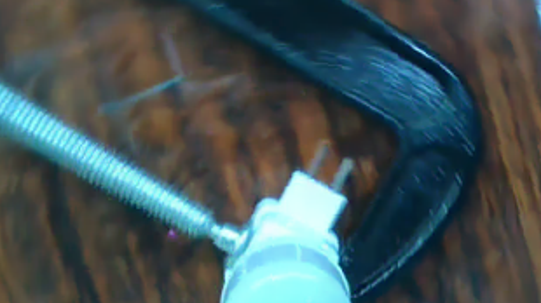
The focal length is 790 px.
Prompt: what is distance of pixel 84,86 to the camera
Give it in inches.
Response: 15.2 inches

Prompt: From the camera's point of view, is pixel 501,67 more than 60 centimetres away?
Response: no

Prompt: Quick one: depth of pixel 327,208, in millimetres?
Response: 379 millimetres

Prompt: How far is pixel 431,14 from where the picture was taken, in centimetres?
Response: 38.2 centimetres

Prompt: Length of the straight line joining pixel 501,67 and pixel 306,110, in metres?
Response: 0.100 metres

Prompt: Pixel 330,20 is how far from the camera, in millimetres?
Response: 371 millimetres

